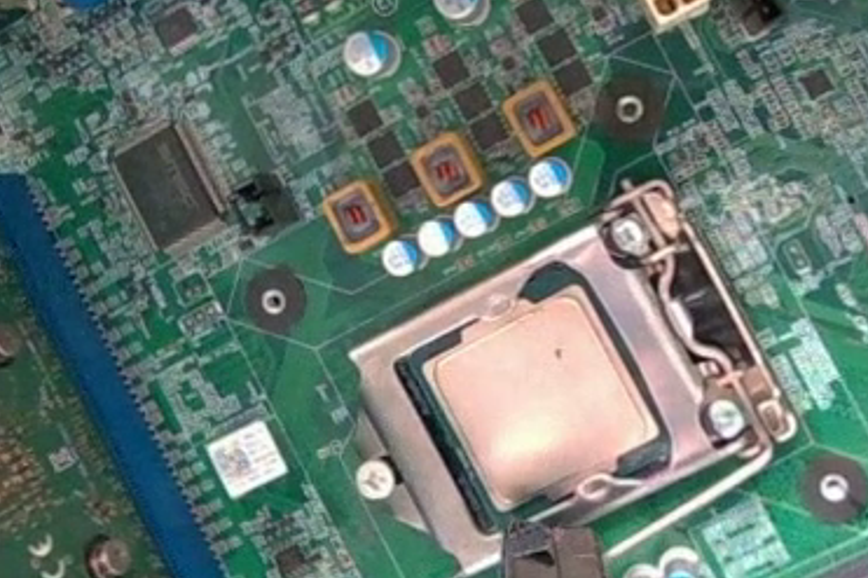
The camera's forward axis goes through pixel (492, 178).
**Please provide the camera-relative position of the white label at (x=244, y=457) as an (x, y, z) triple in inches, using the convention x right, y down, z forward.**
(-1.9, 2.1, 7.0)

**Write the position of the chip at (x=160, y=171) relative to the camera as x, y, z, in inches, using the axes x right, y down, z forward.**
(-2.5, 0.0, 6.9)

